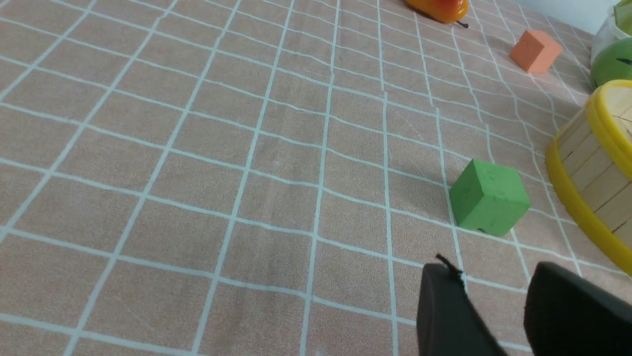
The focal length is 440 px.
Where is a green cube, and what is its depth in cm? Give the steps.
Location: (488, 197)
Opposite edges: (450, 189), (528, 208)
Size in the image = √((528 − 450)² + (208 − 189)²) = 80 px
True size ≈ 5.2 cm
Distance from the camera = focal length × true size ÷ size in the image = 440 × 5.2 ÷ 80 = 28.6 cm
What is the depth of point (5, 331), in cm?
17.4
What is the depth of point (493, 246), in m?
0.295
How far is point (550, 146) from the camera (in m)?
0.394
